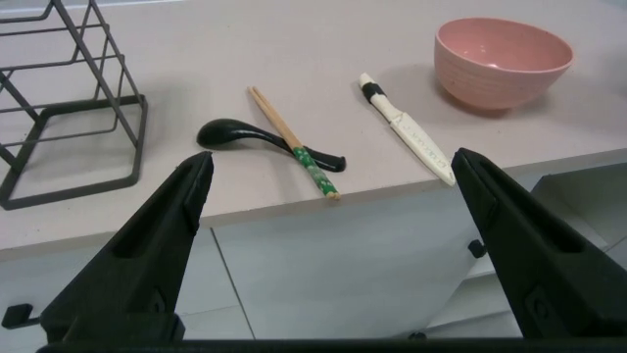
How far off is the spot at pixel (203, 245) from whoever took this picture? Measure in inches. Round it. 13 inches, roughly.
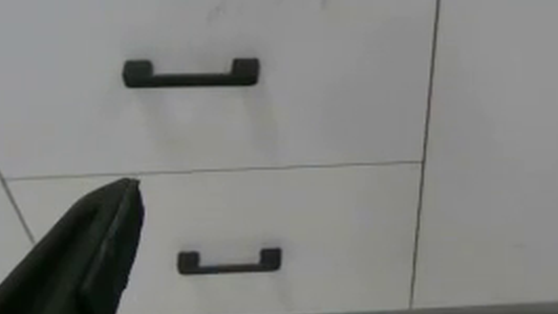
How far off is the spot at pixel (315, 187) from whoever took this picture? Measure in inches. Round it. 24 inches, roughly.
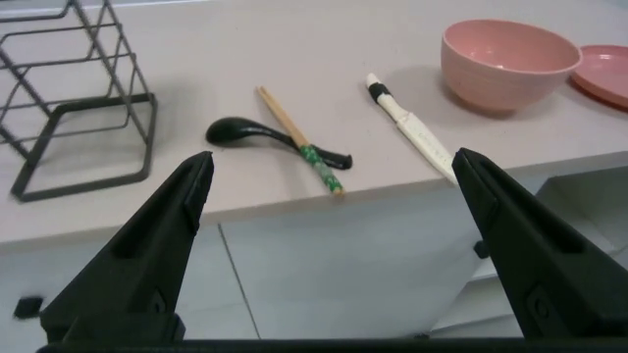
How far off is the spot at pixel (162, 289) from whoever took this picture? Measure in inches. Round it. 3 inches, roughly.
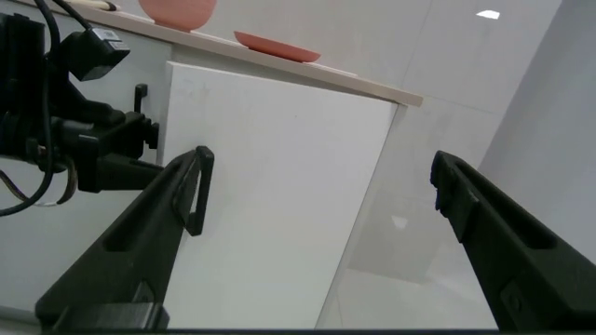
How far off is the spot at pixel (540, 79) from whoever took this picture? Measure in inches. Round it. 39 inches, roughly.
